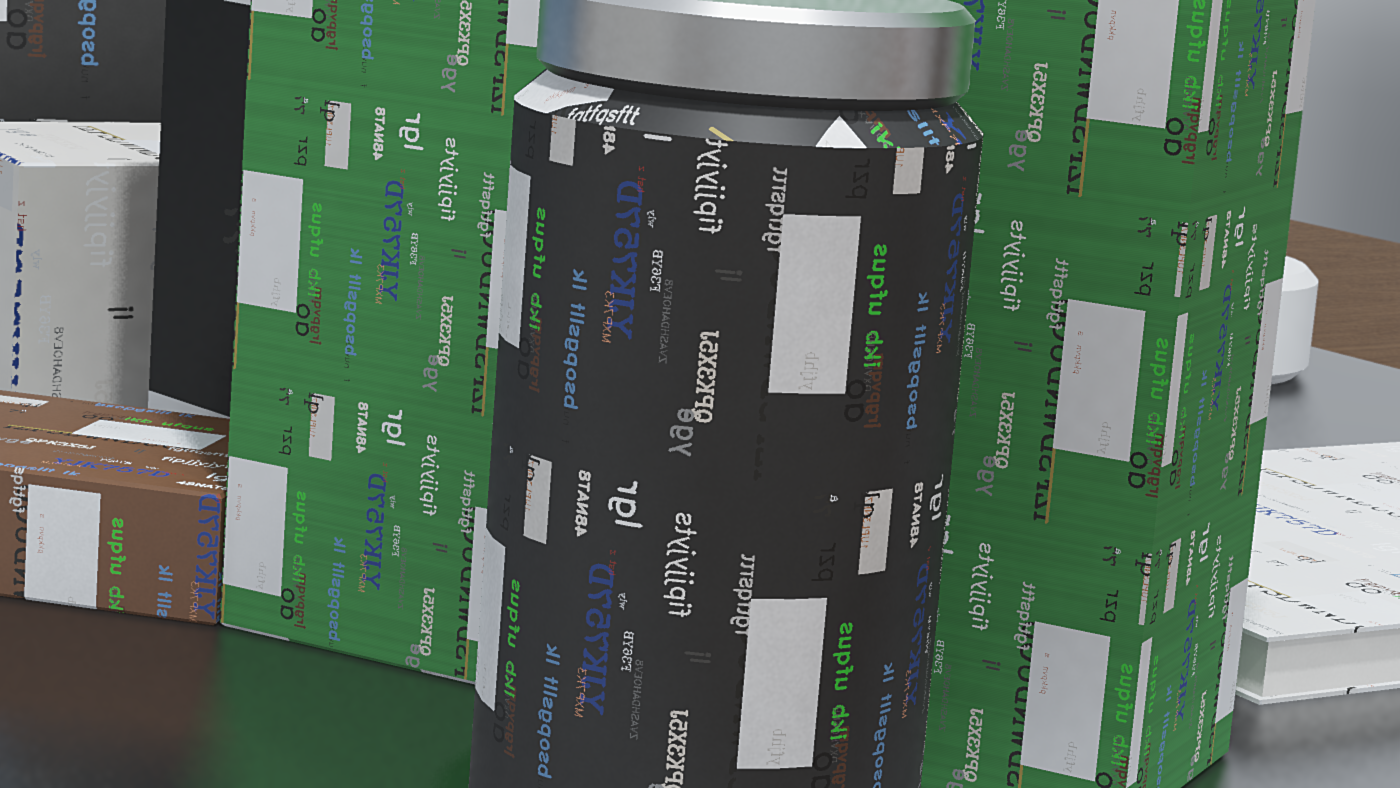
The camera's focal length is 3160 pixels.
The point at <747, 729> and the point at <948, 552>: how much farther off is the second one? 75mm
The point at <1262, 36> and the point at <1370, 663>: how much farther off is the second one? 107mm
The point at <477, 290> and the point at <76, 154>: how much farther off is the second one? 199mm
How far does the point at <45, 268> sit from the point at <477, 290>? 222mm
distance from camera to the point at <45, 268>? 792mm
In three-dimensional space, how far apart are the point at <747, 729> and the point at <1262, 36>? 162mm
